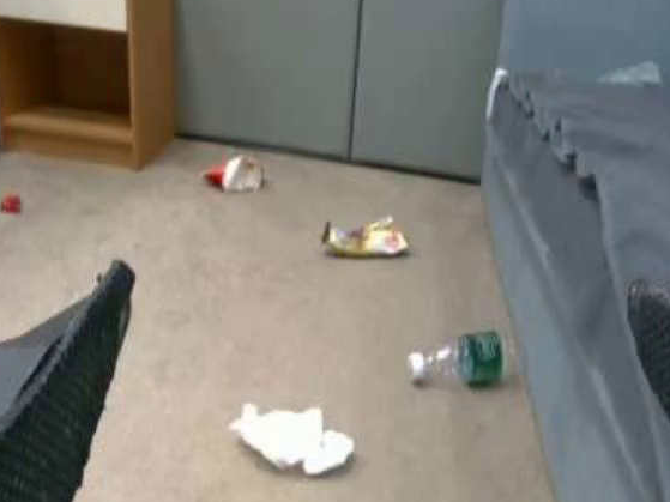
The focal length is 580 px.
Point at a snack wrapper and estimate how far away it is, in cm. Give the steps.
Pixel: (364, 237)
Endpoints: (322, 243), (404, 236)
Size in pixels = √((404 - 322)² + (243 - 236)²) = 82 px
Real size ≈ 18.3 cm
Depth = focal length · real size / size in pixels = 580 · 18.3 / 82 = 129.4 cm
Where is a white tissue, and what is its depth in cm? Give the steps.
Pixel: (293, 439)
Endpoints: (238, 437), (354, 444)
Size in pixels = √((354 - 238)² + (444 - 437)²) = 116 px
Real size ≈ 14.8 cm
Depth = focal length · real size / size in pixels = 580 · 14.8 / 116 = 74.0 cm
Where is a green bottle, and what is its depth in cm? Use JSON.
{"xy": [462, 357], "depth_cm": 89.1}
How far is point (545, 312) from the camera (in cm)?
80.5
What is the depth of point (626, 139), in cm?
76.7
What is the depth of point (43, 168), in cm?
147.7
